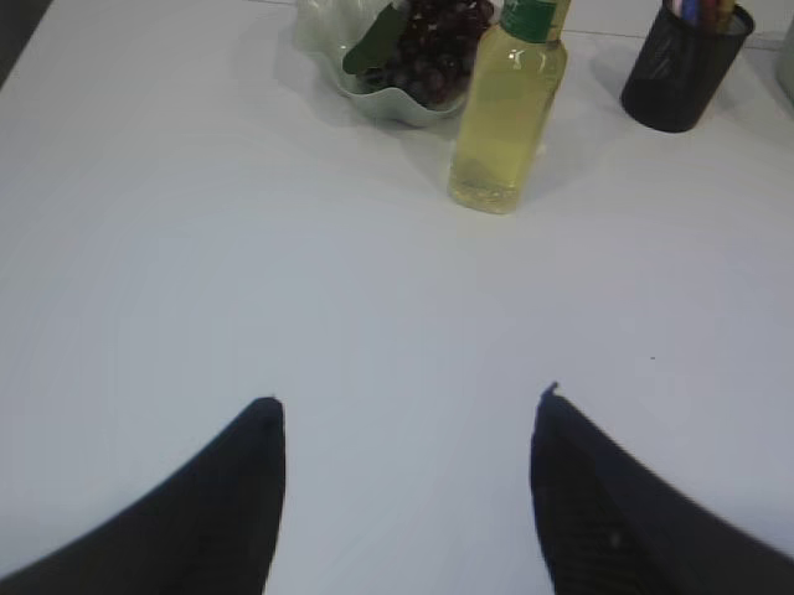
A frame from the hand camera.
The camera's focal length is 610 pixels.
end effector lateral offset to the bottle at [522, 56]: right by 7.6 centimetres
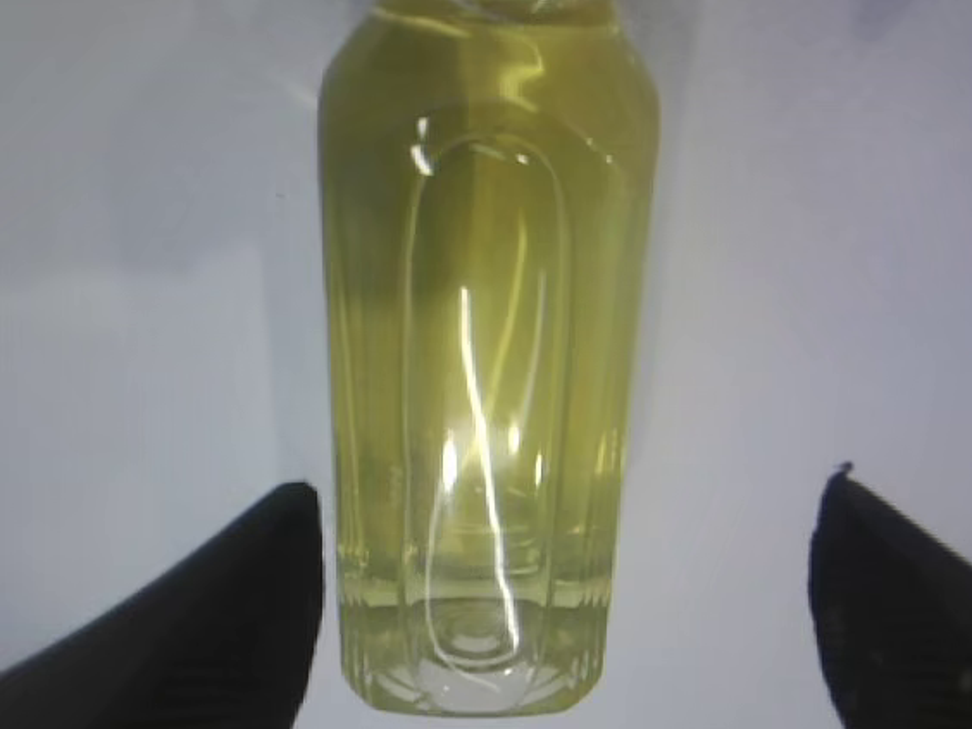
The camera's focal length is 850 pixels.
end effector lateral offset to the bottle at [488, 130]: left by 1.3 centimetres
